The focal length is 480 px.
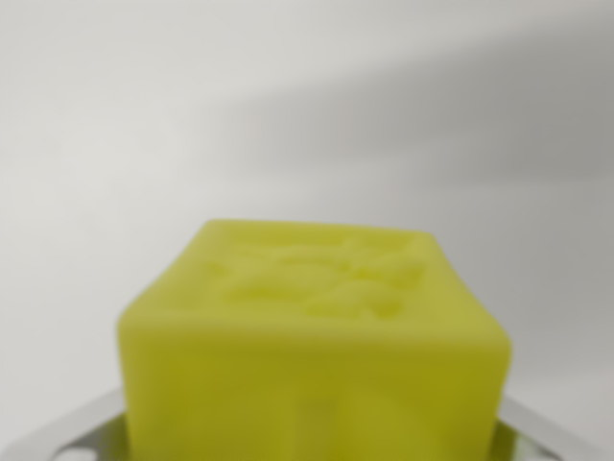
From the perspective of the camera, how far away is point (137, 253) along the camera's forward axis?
29.0cm

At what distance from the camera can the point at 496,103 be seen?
0.264m

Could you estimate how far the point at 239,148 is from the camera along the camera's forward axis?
272 mm

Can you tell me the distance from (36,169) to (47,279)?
6.7cm

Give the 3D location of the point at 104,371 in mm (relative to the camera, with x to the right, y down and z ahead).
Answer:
(-134, 89, 312)

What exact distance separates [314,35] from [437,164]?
0.318ft

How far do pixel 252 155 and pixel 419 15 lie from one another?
0.114m

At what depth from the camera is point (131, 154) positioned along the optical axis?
0.273m

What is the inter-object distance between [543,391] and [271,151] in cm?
23.0

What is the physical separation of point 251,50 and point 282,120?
3.9 centimetres

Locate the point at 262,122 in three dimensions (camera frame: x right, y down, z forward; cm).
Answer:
(-2.9, -6.0, 26.8)

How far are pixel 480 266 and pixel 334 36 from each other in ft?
0.509

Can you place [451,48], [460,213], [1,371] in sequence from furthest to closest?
[1,371], [460,213], [451,48]

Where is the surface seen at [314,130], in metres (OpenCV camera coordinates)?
(0.000, -0.056, 0.269)

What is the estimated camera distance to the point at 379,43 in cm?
25.6

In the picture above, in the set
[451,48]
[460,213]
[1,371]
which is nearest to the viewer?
[451,48]

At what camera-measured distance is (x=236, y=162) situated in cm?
27.4

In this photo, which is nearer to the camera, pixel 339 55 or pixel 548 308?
pixel 339 55

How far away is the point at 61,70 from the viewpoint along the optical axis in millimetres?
261

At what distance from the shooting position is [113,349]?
30.7 centimetres

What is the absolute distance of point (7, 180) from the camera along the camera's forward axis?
27.8 centimetres

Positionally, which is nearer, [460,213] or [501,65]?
[501,65]
